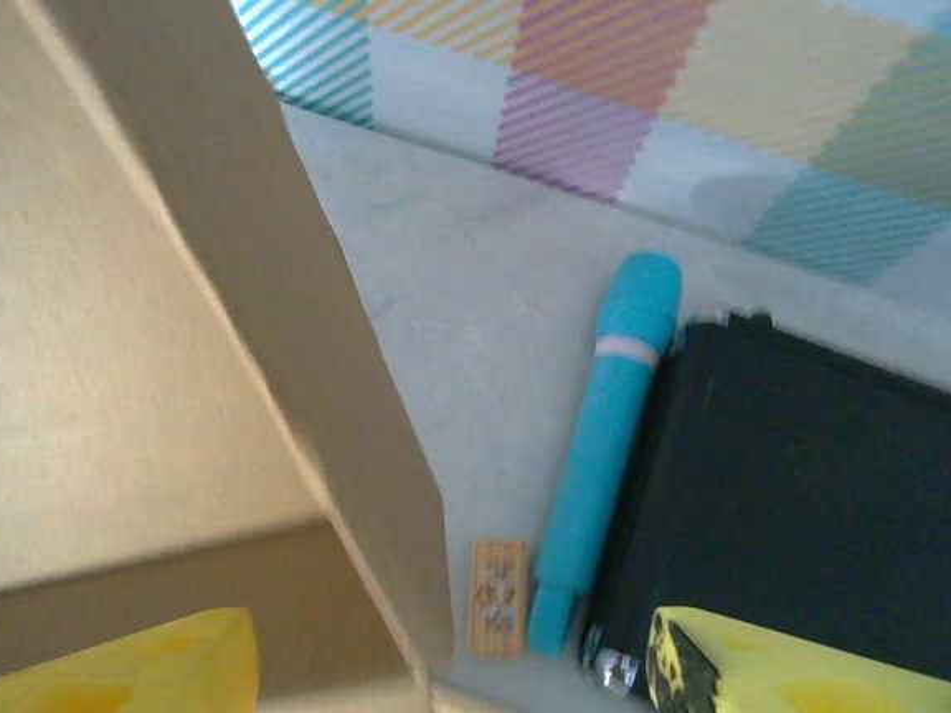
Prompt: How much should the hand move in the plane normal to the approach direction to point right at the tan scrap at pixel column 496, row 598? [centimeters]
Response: right: 2.6 cm; down: 17.4 cm

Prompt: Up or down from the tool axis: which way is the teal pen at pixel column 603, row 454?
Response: down

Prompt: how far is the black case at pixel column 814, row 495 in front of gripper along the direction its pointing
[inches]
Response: approximately 7.6 in

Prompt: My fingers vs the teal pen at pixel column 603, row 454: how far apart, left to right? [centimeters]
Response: right: 8.4 cm

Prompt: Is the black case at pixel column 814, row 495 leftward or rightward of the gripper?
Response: right

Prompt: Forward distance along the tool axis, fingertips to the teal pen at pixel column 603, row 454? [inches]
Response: approximately 9.2 in

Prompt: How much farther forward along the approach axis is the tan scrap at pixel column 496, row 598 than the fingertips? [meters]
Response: approximately 0.194 m

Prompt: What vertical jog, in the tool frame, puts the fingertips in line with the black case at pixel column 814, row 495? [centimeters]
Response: down: 10.9 cm

